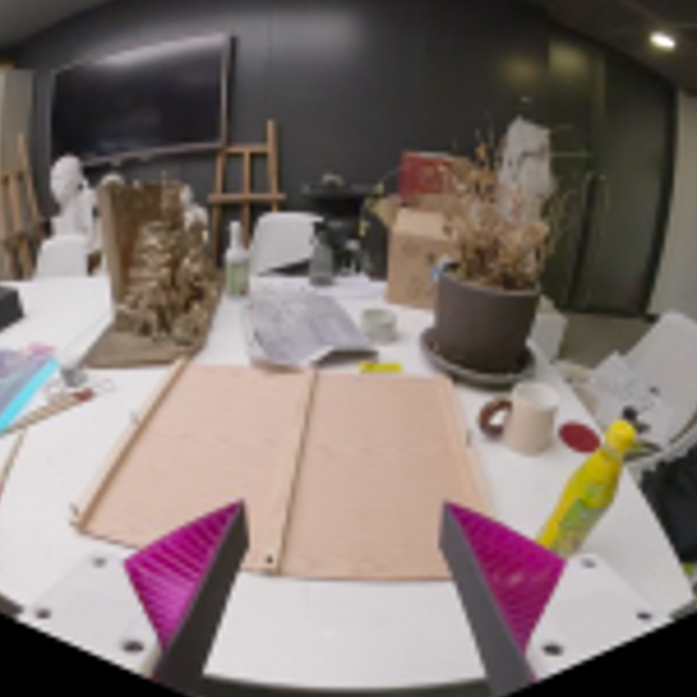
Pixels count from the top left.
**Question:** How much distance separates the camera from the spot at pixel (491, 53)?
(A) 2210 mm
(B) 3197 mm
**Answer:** (A) 2210 mm

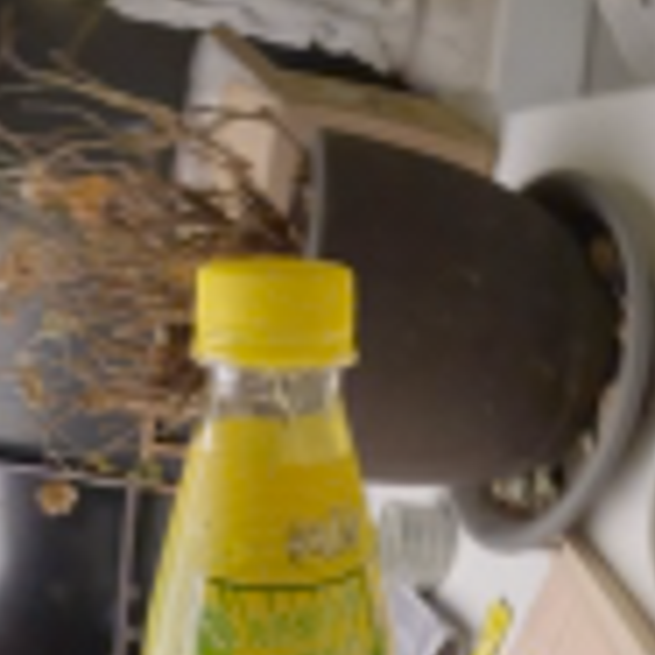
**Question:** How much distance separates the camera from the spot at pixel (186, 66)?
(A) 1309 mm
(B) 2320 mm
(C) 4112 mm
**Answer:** (B) 2320 mm

